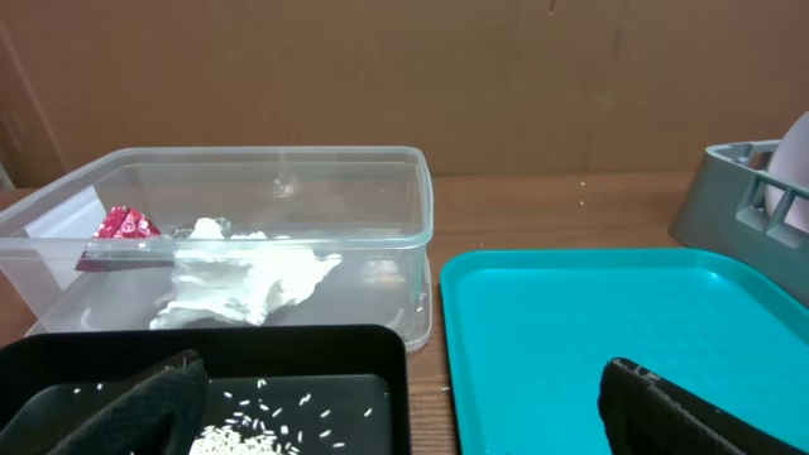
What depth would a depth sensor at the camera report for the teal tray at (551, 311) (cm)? Close to 35.8 cm.
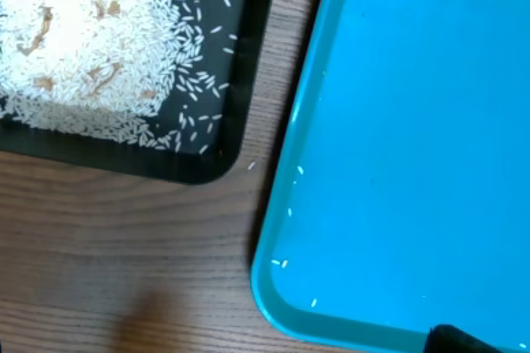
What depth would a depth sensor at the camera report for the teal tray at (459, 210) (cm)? Close to 29.4 cm.
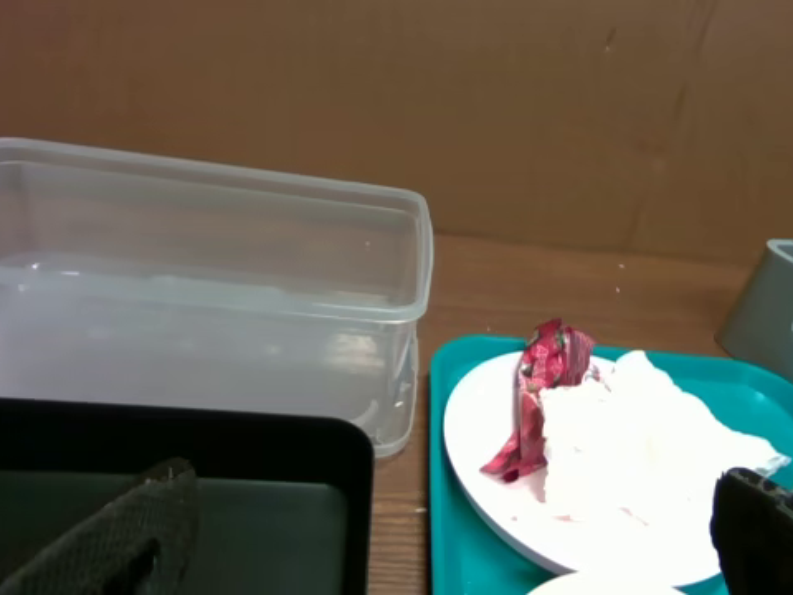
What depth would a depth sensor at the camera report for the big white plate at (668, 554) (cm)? Close to 28.3 cm.
